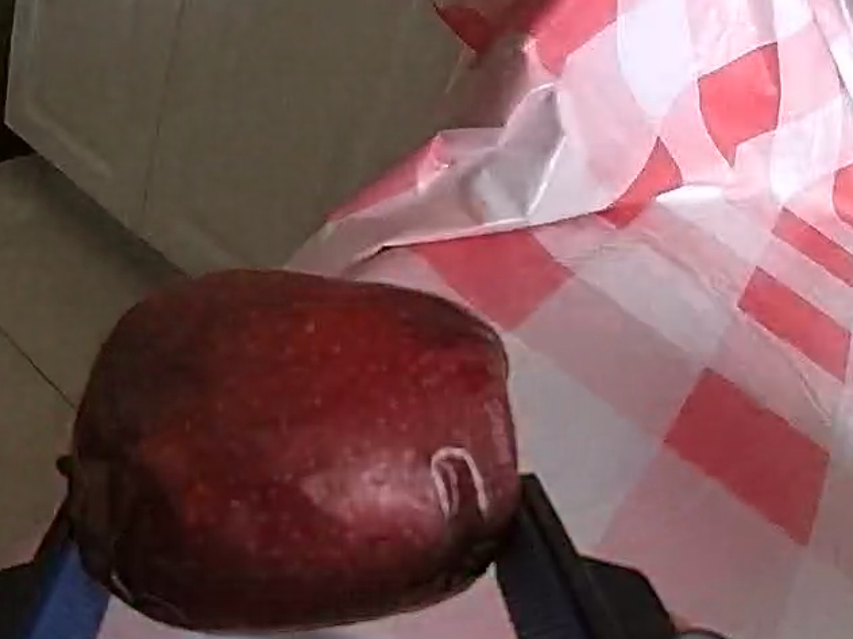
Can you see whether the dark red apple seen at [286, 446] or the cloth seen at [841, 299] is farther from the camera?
the cloth

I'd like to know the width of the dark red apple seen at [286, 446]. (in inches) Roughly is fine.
approx. 2 in

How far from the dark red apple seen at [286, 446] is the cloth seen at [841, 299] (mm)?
approx. 363 mm

